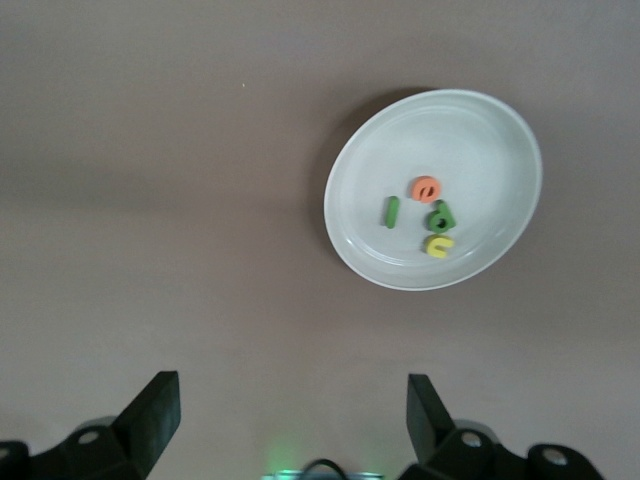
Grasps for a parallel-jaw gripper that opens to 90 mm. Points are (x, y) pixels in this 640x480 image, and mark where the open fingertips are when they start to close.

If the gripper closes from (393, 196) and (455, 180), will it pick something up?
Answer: Yes

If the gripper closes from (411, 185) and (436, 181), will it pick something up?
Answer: No

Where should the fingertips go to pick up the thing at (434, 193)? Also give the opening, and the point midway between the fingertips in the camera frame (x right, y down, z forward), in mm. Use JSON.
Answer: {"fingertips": [[399, 199], [449, 175]], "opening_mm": 51, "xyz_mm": [97, -51, 368]}

